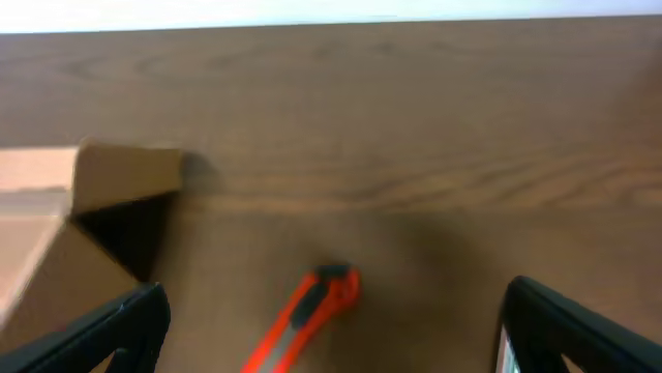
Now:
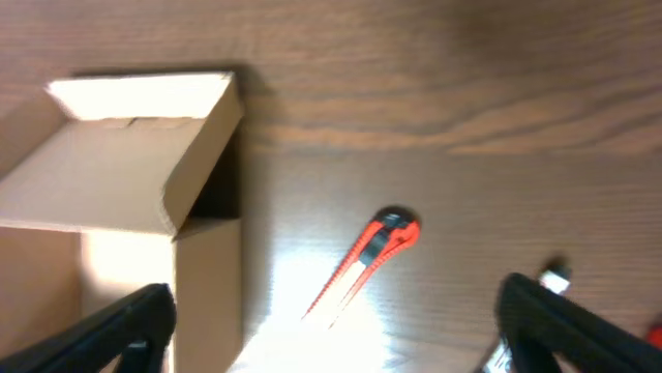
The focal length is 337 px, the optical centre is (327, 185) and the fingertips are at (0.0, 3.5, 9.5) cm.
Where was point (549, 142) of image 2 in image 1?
[462, 201]
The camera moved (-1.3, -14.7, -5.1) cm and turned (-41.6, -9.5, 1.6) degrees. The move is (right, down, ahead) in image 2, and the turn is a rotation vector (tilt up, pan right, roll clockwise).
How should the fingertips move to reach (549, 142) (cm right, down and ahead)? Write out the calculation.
In image 1: (462, 201)
Lens distortion: small
Corrected for the turn = (462, 201) rotated by (41.6, 9.5, -1.6) degrees = (586, -110)
Disparity in y = -110 − 142 = -252 px
Pixels from centre = -110 − 185 = -295 px
Depth = (focal length × move down − pixels from centre × move ahead) ÷ disparity = (337 × (-14.7) − (-295) × (-5.1)) ÷ (-252) = (-4953.9 − 1504.5) ÷ (-252) = -6458.4 ÷ (-252) = 25.6 cm
Right of the camera ≈ 17.1 cm
Down from the camera ≈ -3.3 cm
Offset = (right, down, depth) − fingertips = (17.1, -3.3, 25.6) − (0.0, 3.5, 9.5) = (17.1, -6.8, 16.1) cm
Is that point where the fingertips would close? no
